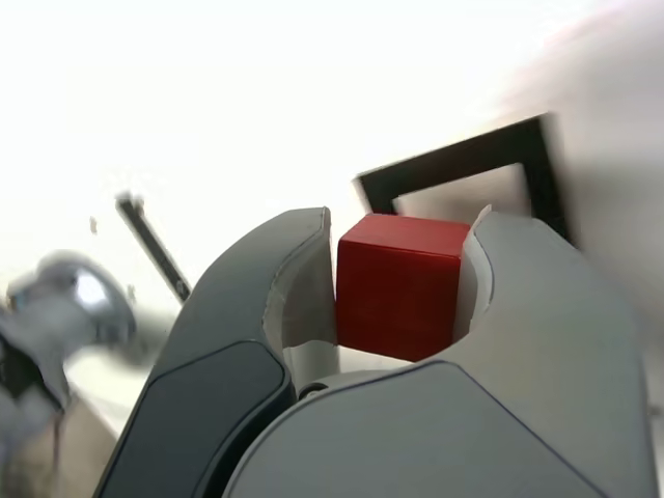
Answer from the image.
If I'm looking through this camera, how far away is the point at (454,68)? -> 7.1 in
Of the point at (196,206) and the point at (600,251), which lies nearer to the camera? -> The point at (600,251)
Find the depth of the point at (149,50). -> 9.1 in
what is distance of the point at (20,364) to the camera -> 12.3 in
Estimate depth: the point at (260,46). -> 8.1 in
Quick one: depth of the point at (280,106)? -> 8.6 in
